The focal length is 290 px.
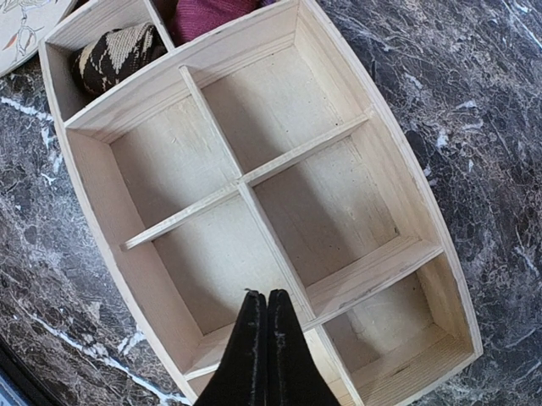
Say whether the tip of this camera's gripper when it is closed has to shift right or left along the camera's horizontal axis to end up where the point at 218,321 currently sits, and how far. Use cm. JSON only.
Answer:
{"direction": "left", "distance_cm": 3.0}

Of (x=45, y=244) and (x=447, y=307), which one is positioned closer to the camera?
(x=447, y=307)

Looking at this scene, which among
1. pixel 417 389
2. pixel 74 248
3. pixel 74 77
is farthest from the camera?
pixel 74 248

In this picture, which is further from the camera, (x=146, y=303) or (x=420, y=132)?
(x=420, y=132)

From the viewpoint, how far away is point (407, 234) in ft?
0.536

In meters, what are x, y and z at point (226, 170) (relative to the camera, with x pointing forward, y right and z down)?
(0.181, -0.023, -0.021)

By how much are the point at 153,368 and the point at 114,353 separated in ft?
0.110

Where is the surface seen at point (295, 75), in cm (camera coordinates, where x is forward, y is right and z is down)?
(18.0, 2.2, -8.6)

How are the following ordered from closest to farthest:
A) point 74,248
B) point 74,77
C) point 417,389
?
point 417,389
point 74,77
point 74,248

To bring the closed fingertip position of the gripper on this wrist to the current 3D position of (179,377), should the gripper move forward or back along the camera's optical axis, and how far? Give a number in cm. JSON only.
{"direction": "forward", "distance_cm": 4.7}

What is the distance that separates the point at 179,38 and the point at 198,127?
0.060m

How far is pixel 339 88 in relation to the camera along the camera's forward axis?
6.07 inches

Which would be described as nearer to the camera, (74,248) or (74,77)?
(74,77)

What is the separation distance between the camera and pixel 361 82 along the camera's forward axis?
0.413 ft

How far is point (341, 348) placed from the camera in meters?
0.177

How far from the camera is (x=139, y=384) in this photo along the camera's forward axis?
18.2 centimetres

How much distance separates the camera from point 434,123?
177 millimetres

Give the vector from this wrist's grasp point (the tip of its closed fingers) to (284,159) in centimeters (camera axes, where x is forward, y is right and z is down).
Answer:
(5.8, 1.0, -5.1)

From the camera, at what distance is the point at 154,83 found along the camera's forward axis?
0.144 meters

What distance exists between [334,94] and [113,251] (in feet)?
0.505

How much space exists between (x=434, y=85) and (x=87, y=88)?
0.800 feet

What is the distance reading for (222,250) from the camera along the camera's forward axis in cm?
18.1

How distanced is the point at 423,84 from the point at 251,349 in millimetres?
208

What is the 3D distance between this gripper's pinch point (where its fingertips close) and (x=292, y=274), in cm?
4.9

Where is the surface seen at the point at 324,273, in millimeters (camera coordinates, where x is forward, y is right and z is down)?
(178, 39, 44)

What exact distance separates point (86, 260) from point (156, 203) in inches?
2.87

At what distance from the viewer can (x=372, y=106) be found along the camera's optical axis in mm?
128
